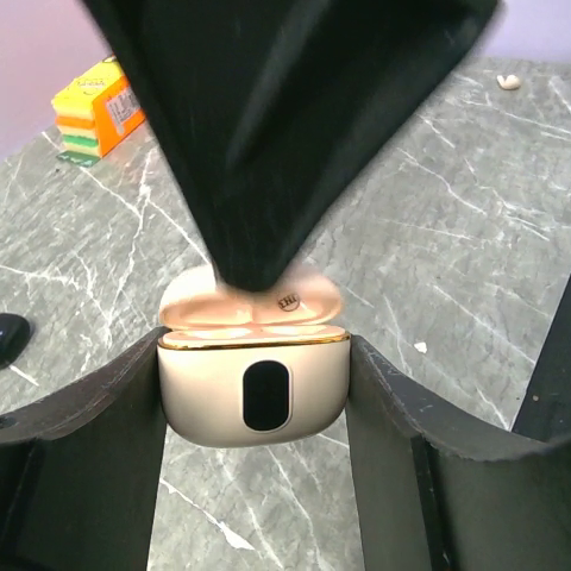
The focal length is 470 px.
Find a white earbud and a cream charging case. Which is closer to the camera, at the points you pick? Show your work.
White earbud: pixel (509, 81), depth ≈ 52.2 cm
Cream charging case: pixel (255, 393), depth ≈ 11.8 cm
Comparison: 11.8 < 52.2
Answer: cream charging case
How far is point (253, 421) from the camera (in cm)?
11.9
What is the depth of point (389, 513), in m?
0.087
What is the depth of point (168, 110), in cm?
8.7
